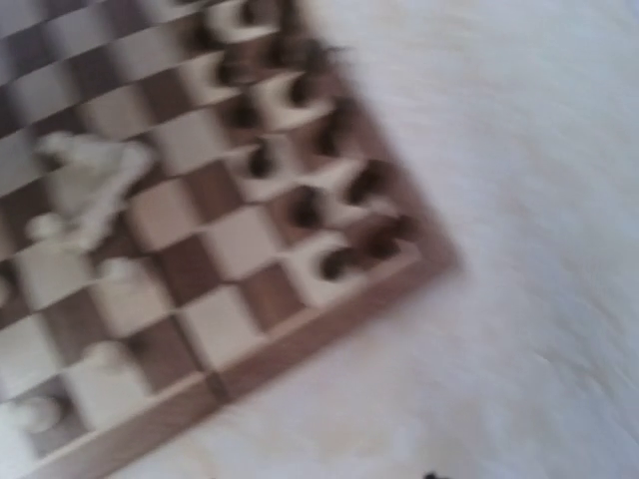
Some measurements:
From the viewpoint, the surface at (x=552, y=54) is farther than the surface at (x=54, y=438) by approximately 0.164 m.
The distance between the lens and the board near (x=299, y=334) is 0.243 m.
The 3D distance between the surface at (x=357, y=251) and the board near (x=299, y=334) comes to 0.053 m.
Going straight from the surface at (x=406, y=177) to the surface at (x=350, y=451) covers 0.153 m.
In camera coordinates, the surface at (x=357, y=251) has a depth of 0.261 m.
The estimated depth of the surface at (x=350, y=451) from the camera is 0.258 m.
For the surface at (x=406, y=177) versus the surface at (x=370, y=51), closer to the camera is the surface at (x=406, y=177).
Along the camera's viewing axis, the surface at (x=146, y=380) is 0.222 m out.
